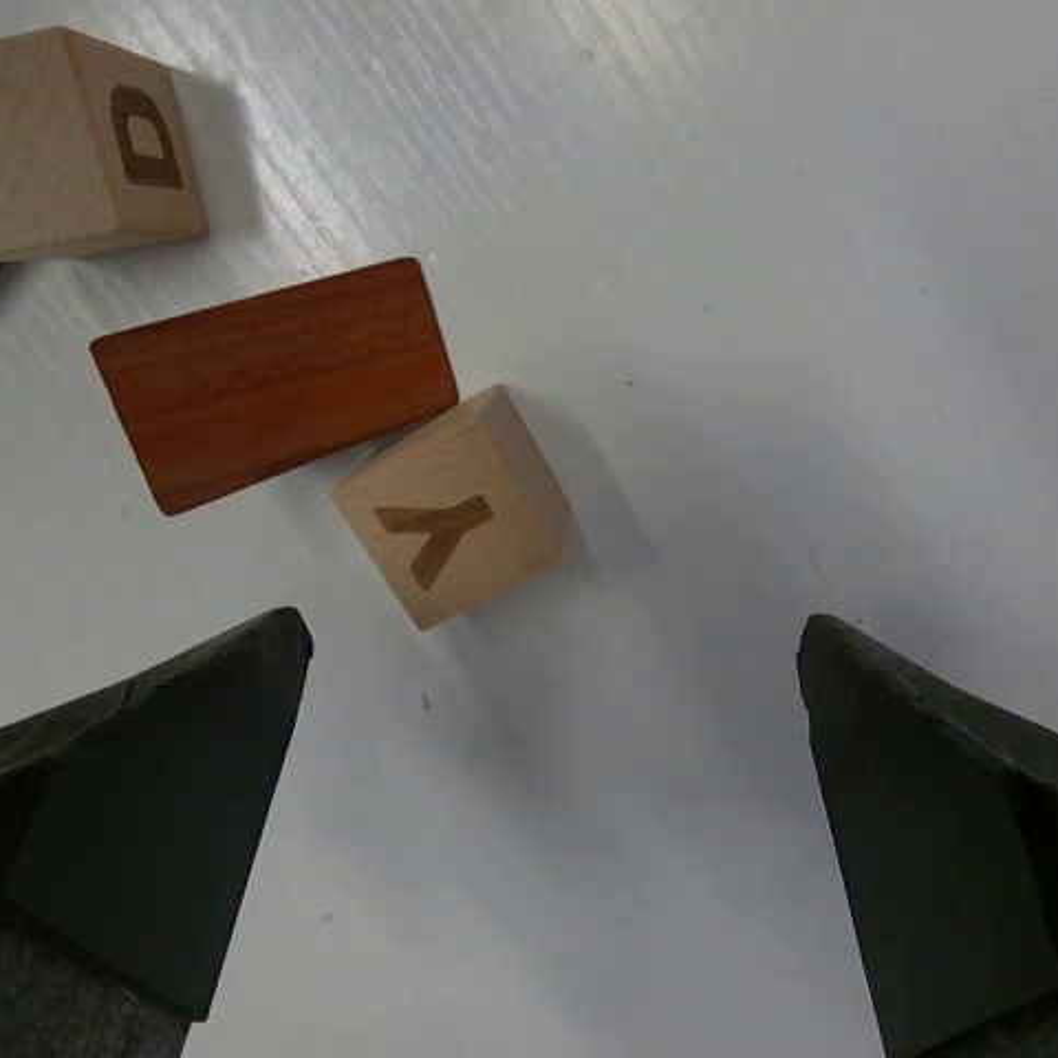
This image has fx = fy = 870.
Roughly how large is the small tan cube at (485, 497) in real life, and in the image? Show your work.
Real size: about 3.7 cm
Endpoints: (375, 560), (546, 463)
Apparent size = sqrt((546 - 375)^2 + (560 - 463)^2) = 197 px
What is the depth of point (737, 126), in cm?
15.2
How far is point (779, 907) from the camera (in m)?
0.205
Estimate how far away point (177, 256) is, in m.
0.166
